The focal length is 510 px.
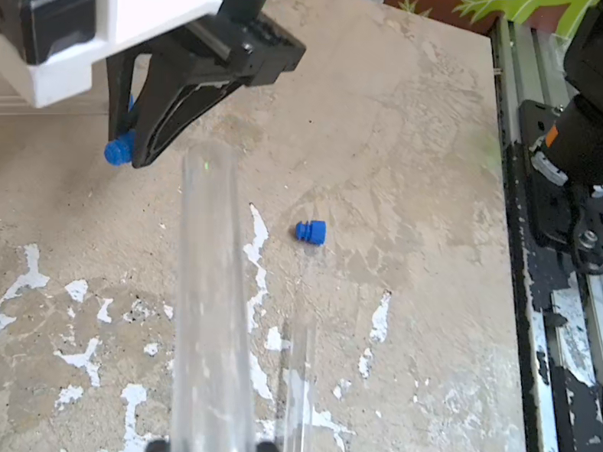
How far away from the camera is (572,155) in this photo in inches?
19.11

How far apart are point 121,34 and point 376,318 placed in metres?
0.248

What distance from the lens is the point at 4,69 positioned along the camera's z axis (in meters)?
0.173

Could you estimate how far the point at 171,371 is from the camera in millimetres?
296

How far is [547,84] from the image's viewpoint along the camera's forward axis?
632 millimetres

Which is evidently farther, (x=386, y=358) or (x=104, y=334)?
(x=386, y=358)

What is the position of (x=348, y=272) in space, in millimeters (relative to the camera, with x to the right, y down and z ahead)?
(30, 30, 382)

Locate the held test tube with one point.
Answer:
(208, 300)

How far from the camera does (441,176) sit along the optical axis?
48.6 cm

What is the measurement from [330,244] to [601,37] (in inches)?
9.84

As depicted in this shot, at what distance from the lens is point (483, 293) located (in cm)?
40.9

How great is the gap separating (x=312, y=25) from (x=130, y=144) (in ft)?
1.291

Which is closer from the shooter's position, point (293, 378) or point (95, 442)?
point (95, 442)

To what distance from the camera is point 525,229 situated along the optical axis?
0.466 m

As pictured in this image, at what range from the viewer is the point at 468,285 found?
16.10 inches

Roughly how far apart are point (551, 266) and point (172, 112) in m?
0.331

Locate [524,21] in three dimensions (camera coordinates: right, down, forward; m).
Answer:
(0.284, -0.255, 0.721)

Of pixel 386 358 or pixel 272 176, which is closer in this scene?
pixel 386 358
